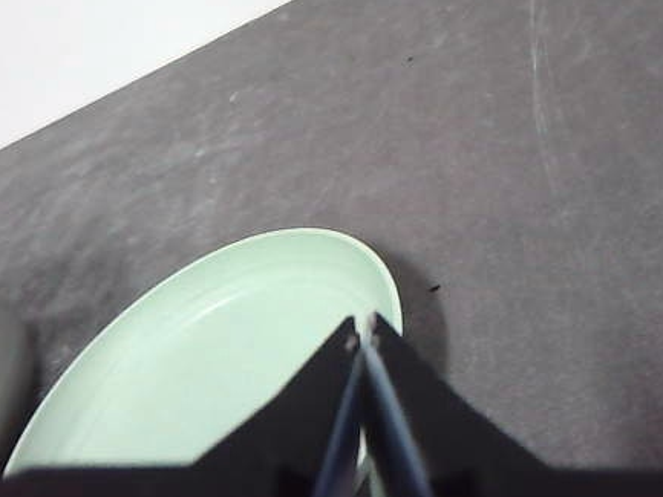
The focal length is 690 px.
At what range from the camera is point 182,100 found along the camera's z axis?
2.247 feet

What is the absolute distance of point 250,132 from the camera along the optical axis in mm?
546

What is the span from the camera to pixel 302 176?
451 millimetres

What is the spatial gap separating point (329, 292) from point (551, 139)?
13.7cm

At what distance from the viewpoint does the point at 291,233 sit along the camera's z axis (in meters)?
0.356

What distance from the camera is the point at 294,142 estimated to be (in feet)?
1.615

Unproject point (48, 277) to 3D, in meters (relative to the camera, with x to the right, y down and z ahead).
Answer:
(-0.211, 0.021, 0.532)

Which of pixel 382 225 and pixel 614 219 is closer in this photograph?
pixel 614 219

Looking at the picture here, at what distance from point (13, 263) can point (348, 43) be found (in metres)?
0.334

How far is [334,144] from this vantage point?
46.1 centimetres

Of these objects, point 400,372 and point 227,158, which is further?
point 227,158

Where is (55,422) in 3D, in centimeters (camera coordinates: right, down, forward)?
(-13.3, 8.4, 35.1)

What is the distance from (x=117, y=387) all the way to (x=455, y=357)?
0.181m

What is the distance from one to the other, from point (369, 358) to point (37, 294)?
0.465m

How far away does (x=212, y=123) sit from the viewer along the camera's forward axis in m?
0.603

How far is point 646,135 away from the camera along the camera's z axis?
31.3 cm

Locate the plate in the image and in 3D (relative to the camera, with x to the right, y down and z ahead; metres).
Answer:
[215,355], at (-0.058, 0.053, 0.351)

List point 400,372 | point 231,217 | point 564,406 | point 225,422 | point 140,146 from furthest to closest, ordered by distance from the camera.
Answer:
point 140,146
point 231,217
point 225,422
point 564,406
point 400,372
